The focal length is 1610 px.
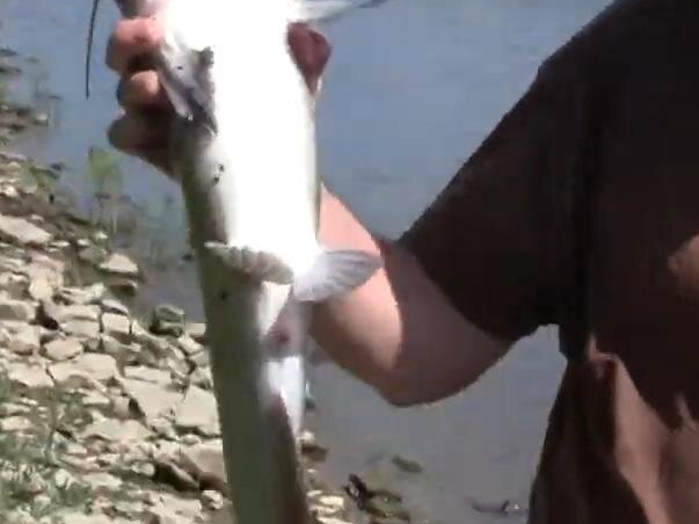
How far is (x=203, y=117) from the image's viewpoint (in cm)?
189

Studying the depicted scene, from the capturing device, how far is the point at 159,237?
1162cm

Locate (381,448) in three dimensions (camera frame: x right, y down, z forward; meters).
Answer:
(0.17, 0.97, 8.48)

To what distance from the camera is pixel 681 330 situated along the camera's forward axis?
6.97 ft

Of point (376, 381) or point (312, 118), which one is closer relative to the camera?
point (312, 118)

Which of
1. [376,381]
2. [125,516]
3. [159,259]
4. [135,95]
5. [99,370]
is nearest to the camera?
[135,95]

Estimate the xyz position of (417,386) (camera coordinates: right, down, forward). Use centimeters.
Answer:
(10, 18, 240)

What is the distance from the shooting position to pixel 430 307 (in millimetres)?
2356

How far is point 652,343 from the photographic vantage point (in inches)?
84.6

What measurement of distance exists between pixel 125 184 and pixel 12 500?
790cm

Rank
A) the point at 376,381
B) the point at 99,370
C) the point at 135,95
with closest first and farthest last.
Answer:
the point at 135,95 → the point at 376,381 → the point at 99,370

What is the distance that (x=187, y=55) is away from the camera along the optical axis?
186cm

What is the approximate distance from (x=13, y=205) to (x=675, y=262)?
31.3 ft

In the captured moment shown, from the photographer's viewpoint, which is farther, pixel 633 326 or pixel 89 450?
pixel 89 450

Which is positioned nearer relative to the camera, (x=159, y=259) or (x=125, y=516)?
(x=125, y=516)

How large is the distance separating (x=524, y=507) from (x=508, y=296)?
578 centimetres

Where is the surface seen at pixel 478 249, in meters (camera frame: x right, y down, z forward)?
(0.19, -0.02, 2.34)

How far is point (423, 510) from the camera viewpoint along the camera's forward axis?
7795mm

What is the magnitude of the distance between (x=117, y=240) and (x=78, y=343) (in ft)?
11.0

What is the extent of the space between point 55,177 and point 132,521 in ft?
24.9

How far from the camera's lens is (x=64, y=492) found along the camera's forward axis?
226 inches

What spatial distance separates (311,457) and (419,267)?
5814 millimetres

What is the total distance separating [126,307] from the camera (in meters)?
9.49
